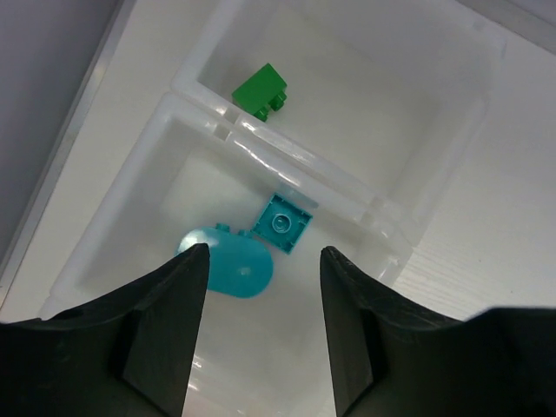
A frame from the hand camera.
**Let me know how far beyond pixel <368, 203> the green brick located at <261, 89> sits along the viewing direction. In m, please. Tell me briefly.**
Something like 0.040 m.

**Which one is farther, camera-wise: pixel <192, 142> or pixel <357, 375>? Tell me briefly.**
It's pixel <192, 142>.

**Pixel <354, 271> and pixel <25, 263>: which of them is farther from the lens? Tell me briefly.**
That's pixel <25, 263>.

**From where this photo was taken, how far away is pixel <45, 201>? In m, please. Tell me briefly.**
Close to 0.249 m.

